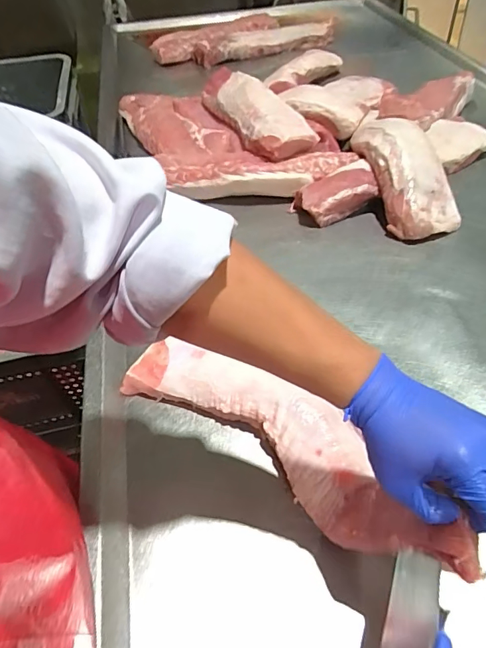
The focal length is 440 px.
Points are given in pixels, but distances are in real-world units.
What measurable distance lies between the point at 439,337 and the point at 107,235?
21.10 inches

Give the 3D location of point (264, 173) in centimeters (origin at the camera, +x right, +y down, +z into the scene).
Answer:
(4.4, -30.3, 89.4)

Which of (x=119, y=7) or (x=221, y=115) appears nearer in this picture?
(x=221, y=115)

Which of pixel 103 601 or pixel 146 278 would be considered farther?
pixel 103 601

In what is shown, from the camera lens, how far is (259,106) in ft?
3.242

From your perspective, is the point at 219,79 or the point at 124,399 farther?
the point at 219,79

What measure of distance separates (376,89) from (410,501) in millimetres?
1153

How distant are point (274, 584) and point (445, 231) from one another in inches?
26.19

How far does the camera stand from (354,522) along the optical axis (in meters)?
0.409

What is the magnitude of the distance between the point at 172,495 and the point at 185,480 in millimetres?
21

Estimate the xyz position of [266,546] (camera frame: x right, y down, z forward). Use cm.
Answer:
(2.7, 24.8, 49.4)

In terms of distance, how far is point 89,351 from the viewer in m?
0.660

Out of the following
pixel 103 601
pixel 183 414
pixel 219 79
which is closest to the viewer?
pixel 103 601

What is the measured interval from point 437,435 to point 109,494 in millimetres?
388

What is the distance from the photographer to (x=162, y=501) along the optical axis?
518mm

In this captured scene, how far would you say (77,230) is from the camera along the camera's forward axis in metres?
0.270

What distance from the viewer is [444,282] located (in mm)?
735

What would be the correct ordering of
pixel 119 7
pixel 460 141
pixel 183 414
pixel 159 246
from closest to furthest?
pixel 159 246 < pixel 183 414 < pixel 460 141 < pixel 119 7

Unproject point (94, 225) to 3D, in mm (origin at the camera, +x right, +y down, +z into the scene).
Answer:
(-93, -62, 287)

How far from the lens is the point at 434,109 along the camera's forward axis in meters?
1.057

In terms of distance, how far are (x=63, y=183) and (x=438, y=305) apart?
61.8 centimetres

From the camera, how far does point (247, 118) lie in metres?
0.992

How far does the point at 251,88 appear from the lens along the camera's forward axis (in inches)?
41.74
